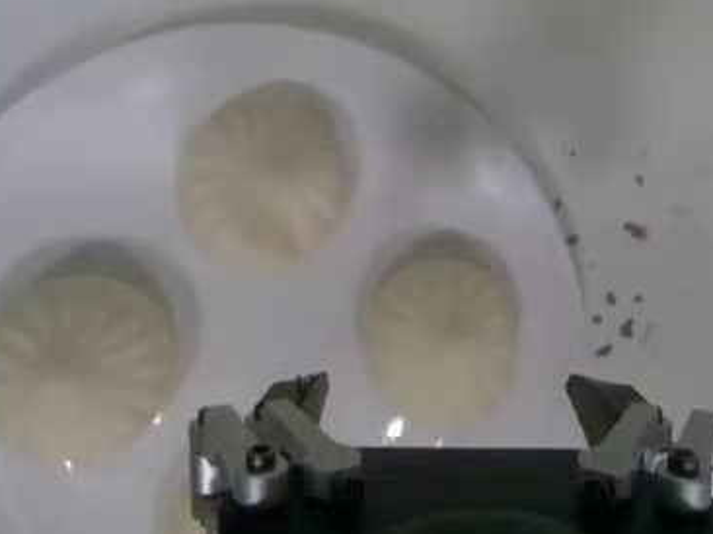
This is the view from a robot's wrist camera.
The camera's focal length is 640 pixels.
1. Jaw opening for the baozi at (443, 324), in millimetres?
The baozi at (443, 324): about 87 millimetres.
